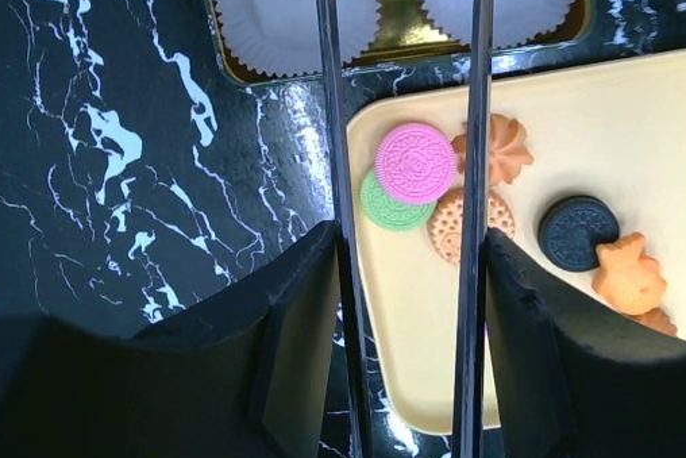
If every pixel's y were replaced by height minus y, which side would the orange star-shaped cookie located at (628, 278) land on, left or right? right
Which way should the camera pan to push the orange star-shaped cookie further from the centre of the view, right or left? left
